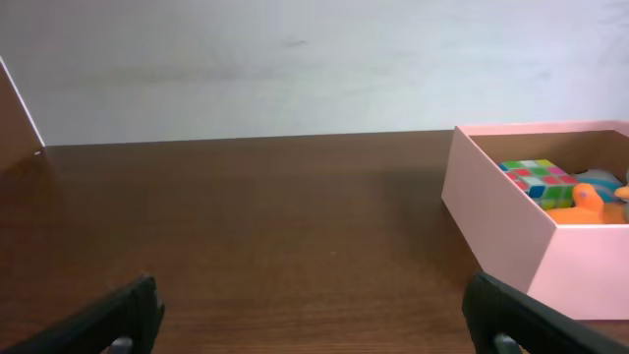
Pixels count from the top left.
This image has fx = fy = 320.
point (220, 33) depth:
0.530 m
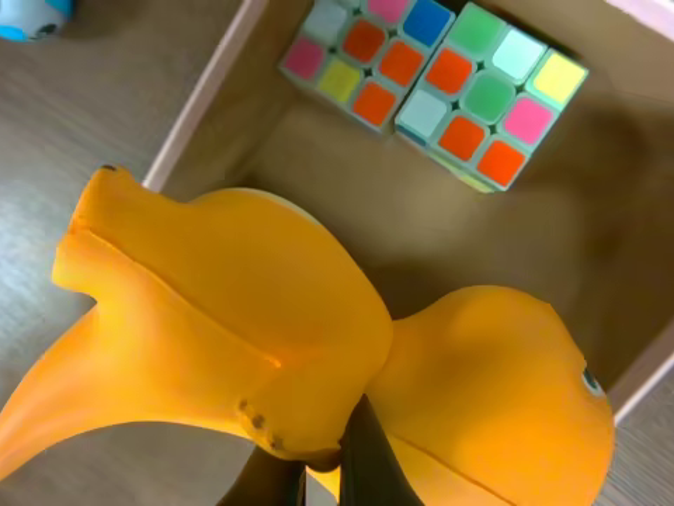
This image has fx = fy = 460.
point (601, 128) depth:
0.233 m
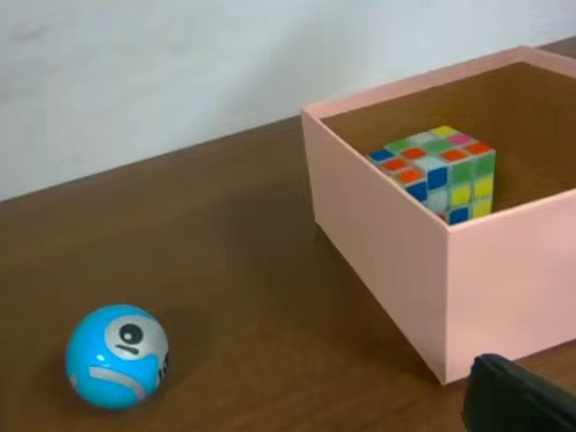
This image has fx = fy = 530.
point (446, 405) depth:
0.290 m
